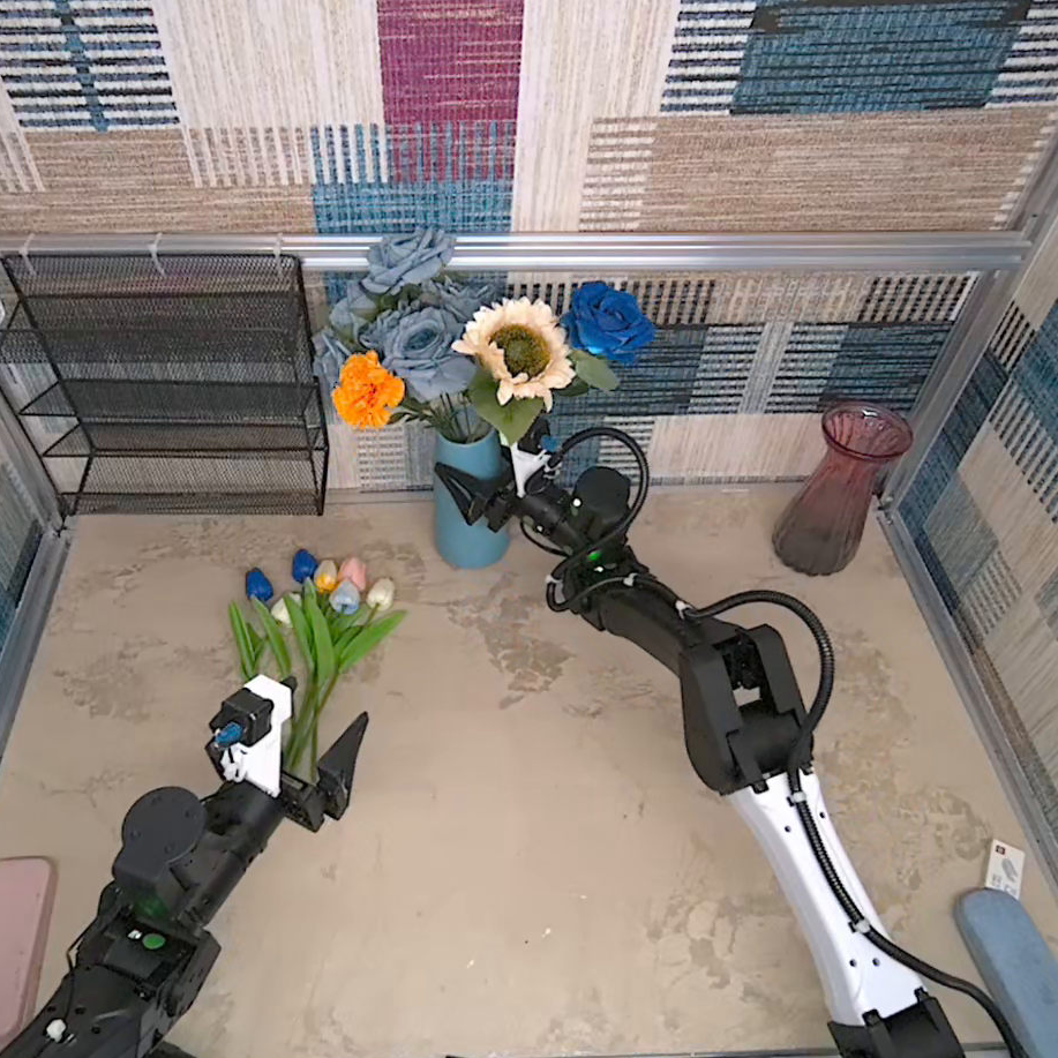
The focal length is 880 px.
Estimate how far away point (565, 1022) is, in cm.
80.6
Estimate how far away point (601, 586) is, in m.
0.93
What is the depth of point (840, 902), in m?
0.70
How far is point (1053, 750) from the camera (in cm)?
96.9
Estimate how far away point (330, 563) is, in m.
1.12
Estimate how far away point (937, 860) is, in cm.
90.8
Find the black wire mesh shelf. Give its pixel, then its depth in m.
(165, 382), 1.130 m
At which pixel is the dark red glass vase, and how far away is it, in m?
(823, 530), 1.061 m
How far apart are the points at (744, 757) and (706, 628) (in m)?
0.12
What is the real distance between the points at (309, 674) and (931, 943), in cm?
70.7
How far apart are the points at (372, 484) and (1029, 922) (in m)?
0.92
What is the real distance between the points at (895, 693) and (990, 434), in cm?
34.3
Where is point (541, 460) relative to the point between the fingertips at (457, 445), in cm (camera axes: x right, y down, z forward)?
9.0, 3.1, -9.6
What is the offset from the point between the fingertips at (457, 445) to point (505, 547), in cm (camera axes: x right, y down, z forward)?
6.7, 11.6, 12.6
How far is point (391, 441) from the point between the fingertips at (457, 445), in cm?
19.6
